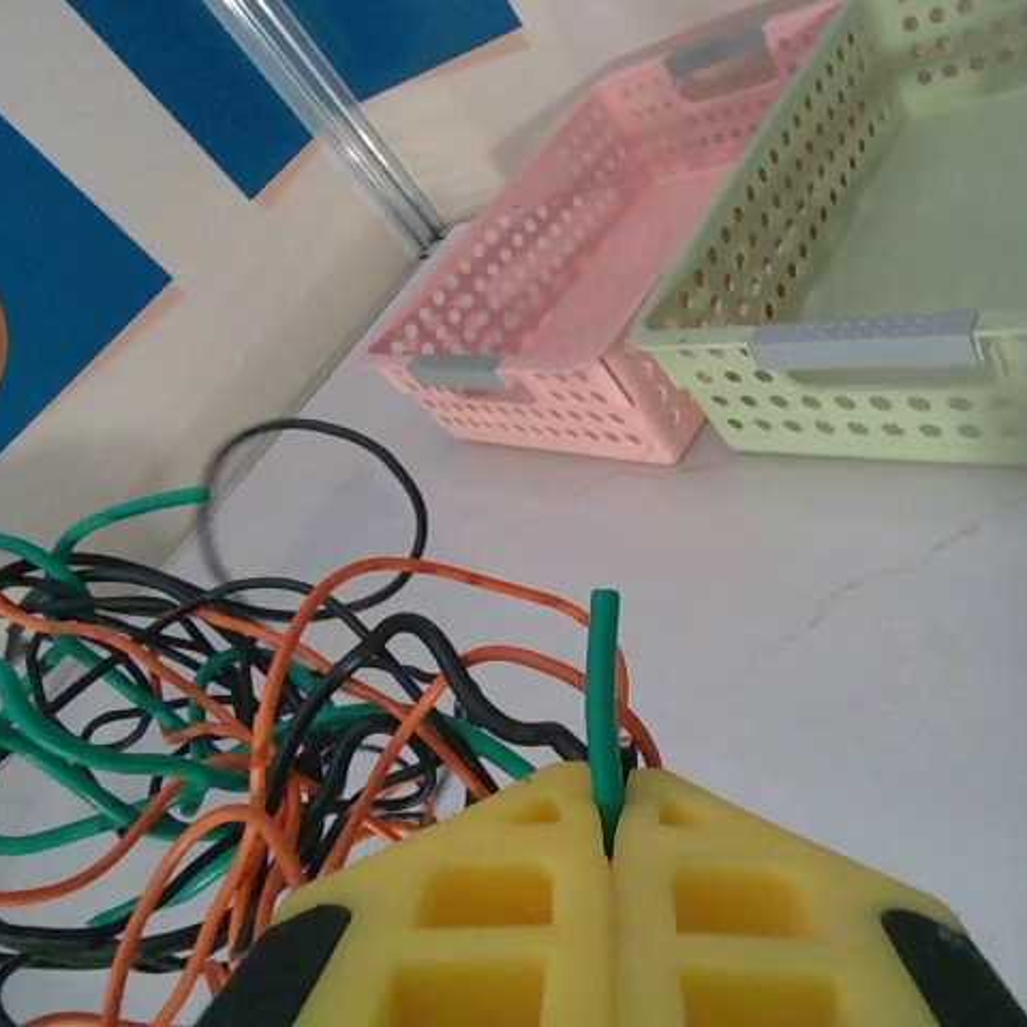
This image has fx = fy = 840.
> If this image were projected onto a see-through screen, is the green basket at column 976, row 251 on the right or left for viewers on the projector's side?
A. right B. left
A
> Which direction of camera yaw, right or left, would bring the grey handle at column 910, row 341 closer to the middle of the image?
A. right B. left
A
